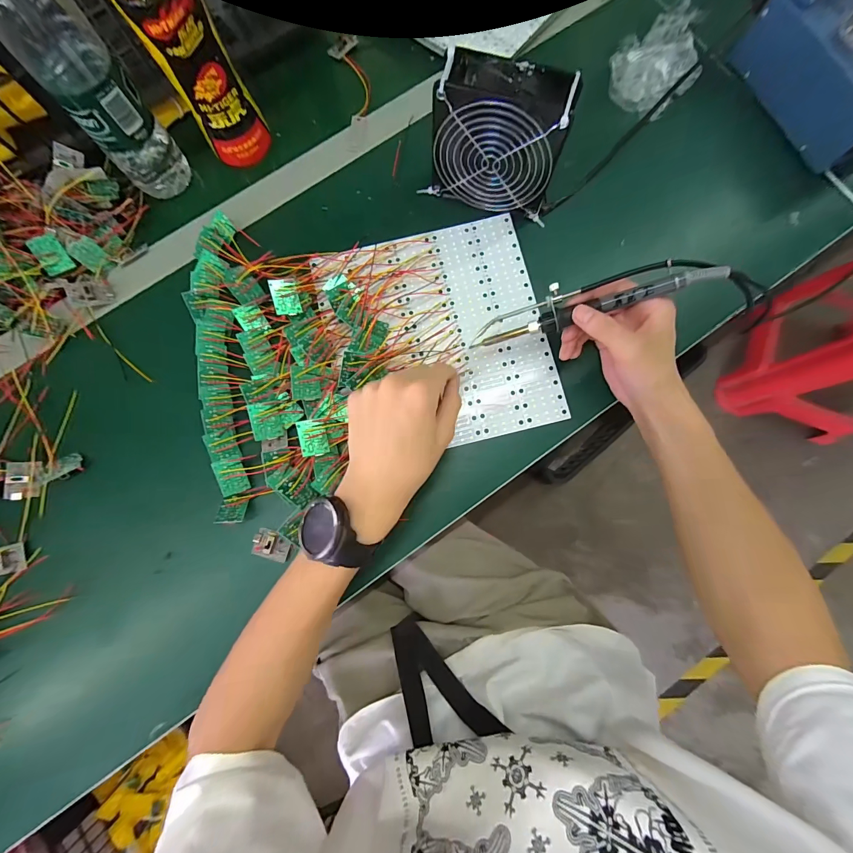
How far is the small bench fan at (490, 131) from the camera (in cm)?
34.8
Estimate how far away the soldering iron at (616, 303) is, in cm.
32.1
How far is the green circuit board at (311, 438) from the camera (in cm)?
34.9
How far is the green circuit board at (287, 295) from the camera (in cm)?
36.7
